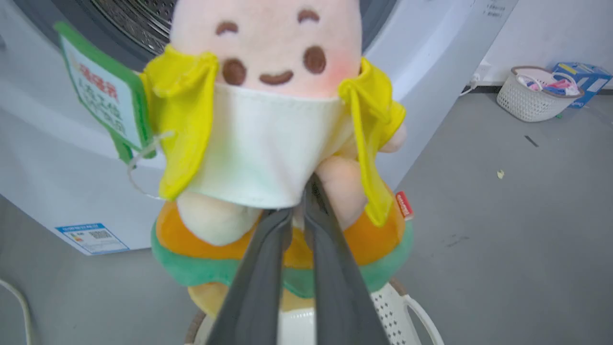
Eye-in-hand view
The depth at the surface at x=100, y=227 is 36.7 cm.
In this photo, of the surface at x=437, y=19 and the surface at x=472, y=157, the more distant one is the surface at x=472, y=157.
Between the surface at x=391, y=162 and the surface at x=102, y=43, the one more in the foreground is the surface at x=102, y=43.
The surface at x=81, y=274 has a depth from the camera of 42.9 cm.
